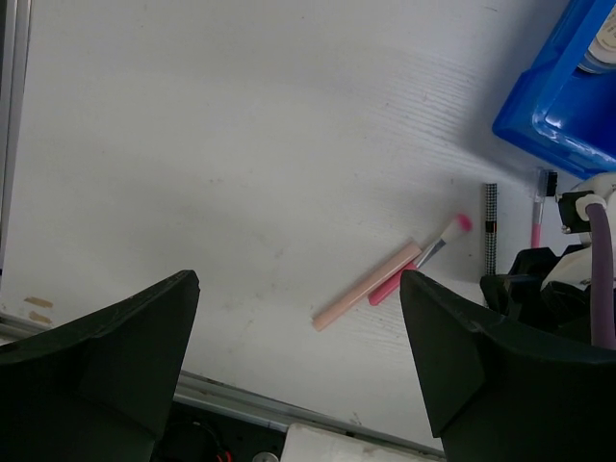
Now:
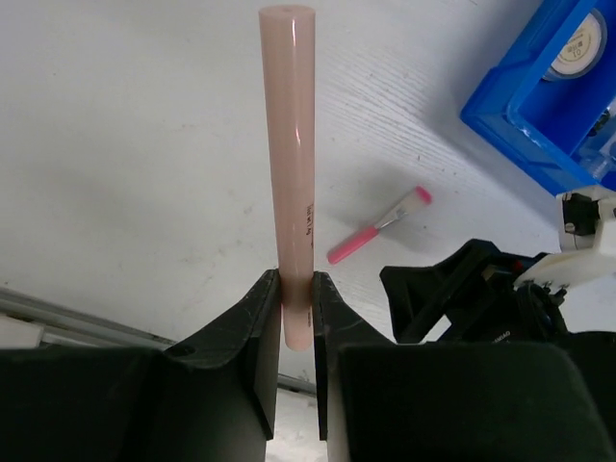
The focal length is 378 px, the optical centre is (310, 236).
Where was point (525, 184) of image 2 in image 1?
hidden
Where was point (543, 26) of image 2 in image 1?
[572, 18]
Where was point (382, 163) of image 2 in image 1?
[411, 192]
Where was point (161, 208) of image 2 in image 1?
[200, 258]
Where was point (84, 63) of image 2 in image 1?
[126, 139]
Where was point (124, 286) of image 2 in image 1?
hidden
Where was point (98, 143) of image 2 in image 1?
[143, 206]
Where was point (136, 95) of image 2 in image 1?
[169, 160]
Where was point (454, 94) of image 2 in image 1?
[484, 109]
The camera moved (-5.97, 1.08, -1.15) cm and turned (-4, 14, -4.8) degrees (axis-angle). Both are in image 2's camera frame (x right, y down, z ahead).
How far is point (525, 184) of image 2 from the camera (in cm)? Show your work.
Same point in image 1: hidden, so can't triangulate
Depth ≈ 39.9 cm
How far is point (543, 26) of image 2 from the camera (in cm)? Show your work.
Same point in image 1: (572, 18)
Lens distortion: small
Corrected for the turn = (572, 18) rotated by (4, -14, 4.8) degrees = (476, 30)
Shift in x = 476 - 543 = -67 px
Pixels from centre = 476 - 310 = 166 px
Depth = (focal length * move right - pixels from centre * move ahead) / shift = (378 * (-5.97) - 166 * (-1.15)) / (-67) = (-2256.66 - (-190.9)) / (-67) = -2065.76 / (-67) = 30.8 cm
